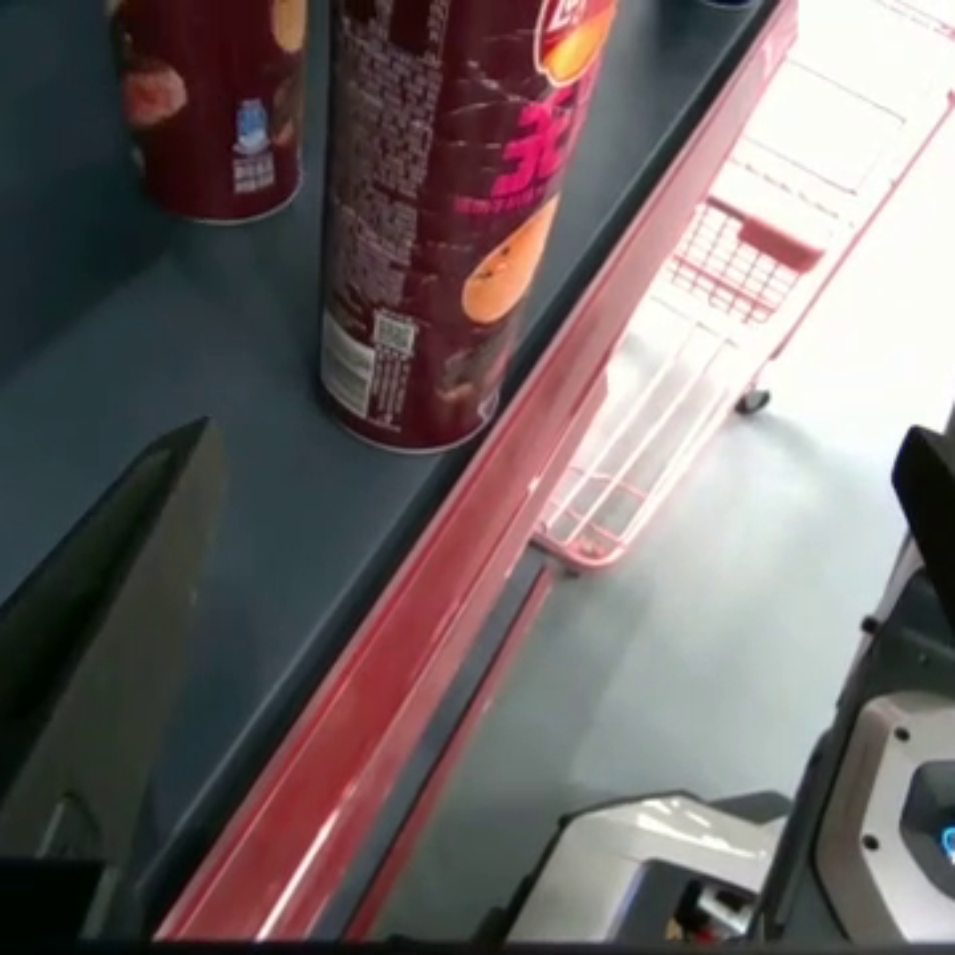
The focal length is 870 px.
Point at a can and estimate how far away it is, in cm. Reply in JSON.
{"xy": [462, 75], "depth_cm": 19.7}
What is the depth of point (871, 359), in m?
1.811
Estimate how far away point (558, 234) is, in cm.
36.7
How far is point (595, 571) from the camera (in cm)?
139.2
